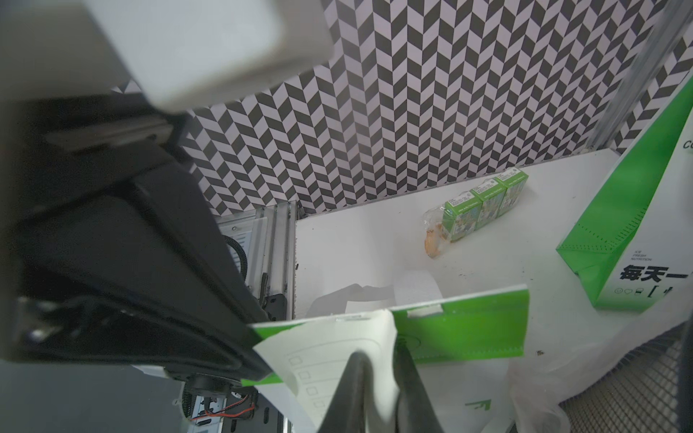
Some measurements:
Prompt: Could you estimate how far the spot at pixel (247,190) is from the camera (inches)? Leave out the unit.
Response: 19.6

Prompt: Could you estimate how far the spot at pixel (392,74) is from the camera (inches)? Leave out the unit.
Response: 15.4

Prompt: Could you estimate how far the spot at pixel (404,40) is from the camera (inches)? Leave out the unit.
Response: 14.4

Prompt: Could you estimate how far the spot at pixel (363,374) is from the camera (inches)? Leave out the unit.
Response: 3.1

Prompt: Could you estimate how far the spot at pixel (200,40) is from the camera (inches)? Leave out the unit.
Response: 1.4

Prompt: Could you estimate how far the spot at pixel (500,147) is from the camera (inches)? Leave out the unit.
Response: 21.5

